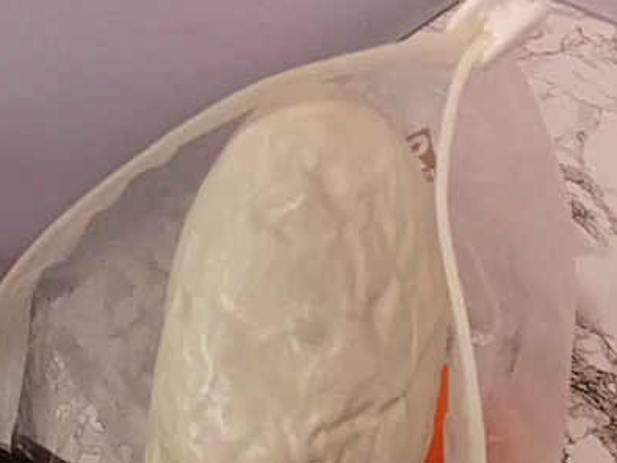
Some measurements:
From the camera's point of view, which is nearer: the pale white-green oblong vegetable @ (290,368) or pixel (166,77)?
It looks like the pale white-green oblong vegetable @ (290,368) is nearer.
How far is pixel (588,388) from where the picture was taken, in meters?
Around 0.294 m.
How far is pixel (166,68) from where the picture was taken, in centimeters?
Maybe 55.2 cm.
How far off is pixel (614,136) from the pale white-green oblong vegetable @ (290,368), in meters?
Best guess: 0.422 m.
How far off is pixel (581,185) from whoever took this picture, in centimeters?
It's about 38.2 cm away.
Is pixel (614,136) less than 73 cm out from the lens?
Yes
